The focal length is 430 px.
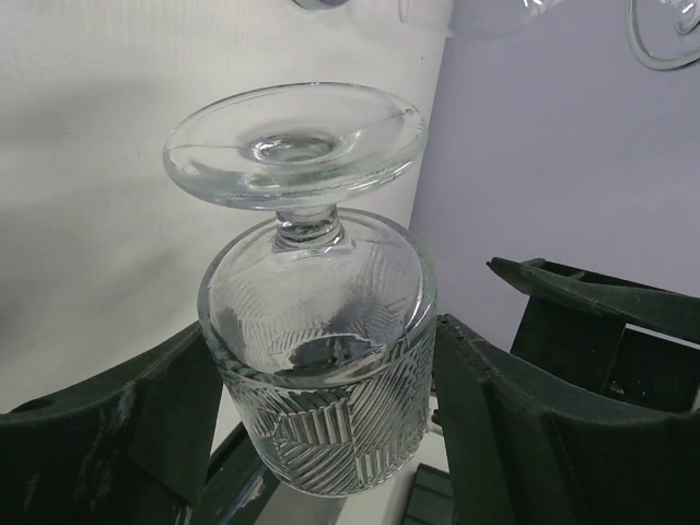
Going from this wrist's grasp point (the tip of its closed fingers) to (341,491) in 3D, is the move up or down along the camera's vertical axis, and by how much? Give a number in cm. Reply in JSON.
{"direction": "down", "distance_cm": 5.3}

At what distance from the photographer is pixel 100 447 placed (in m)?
0.061

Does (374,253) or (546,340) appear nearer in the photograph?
(374,253)

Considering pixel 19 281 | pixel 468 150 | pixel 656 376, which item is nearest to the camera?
pixel 19 281

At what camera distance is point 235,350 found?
0.109 metres

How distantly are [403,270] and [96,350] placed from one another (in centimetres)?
13.8

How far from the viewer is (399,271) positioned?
11.9 centimetres

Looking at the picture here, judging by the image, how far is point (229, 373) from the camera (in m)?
0.111

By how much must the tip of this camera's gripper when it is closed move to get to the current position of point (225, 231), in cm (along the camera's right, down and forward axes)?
(-6.6, -4.0, 9.6)

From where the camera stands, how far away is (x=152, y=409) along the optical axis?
0.078m

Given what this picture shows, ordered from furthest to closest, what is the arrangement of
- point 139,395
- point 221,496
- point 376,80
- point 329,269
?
point 376,80, point 221,496, point 329,269, point 139,395

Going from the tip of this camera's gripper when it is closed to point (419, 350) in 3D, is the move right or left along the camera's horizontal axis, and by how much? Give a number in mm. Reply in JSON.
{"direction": "right", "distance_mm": 25}

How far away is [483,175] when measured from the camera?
80.6 cm

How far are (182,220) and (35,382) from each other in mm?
90

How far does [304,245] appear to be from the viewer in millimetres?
114

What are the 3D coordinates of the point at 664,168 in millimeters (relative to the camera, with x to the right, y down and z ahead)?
(516, -164, 701)

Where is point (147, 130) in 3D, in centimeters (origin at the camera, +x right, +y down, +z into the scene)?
(-8.3, -5.6, 17.2)

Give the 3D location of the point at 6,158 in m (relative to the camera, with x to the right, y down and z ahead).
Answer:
(-0.103, -0.032, 0.125)

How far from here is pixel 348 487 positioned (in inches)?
5.33

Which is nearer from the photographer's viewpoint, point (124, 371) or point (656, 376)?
point (124, 371)

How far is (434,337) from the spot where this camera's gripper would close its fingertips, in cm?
3.7

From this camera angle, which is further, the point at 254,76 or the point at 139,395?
the point at 254,76

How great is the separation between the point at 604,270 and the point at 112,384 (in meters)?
0.867

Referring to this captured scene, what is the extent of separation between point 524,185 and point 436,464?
249.2 cm

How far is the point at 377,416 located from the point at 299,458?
0.028m

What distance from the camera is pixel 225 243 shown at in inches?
9.75

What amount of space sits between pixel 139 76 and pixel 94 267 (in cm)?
7.5
